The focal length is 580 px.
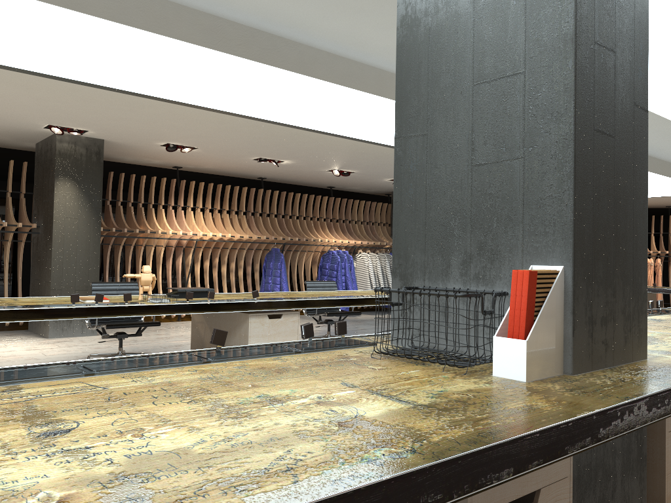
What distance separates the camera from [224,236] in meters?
10.2

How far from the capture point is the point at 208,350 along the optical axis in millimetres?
2395

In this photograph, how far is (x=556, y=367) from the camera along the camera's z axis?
6.66 ft

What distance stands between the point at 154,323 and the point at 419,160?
12.7 ft

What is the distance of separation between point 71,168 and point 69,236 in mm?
936

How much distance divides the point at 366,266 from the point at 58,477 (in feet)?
36.7

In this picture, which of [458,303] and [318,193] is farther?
[318,193]

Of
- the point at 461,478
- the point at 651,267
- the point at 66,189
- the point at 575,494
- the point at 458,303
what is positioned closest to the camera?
the point at 461,478

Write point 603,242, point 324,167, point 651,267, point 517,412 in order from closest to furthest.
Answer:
point 517,412 < point 603,242 < point 324,167 < point 651,267

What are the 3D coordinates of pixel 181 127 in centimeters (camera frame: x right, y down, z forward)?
(-196, -145, 738)

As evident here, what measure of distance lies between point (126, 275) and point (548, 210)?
381cm

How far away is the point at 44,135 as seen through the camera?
8100 millimetres

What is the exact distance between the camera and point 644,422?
170 cm

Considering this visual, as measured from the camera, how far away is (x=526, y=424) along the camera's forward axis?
140 cm

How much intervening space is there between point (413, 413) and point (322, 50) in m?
3.63

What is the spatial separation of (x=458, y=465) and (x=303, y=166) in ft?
30.6

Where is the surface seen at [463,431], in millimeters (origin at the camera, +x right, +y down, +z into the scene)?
(293, 434, 1329)

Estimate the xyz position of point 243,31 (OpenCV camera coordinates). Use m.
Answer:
(-0.65, -1.48, 4.08)

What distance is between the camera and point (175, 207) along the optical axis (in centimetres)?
1719

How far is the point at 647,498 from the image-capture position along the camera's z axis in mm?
2486

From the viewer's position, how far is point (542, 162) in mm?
2150

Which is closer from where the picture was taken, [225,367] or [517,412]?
[517,412]

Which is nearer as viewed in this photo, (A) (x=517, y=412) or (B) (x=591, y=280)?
(A) (x=517, y=412)
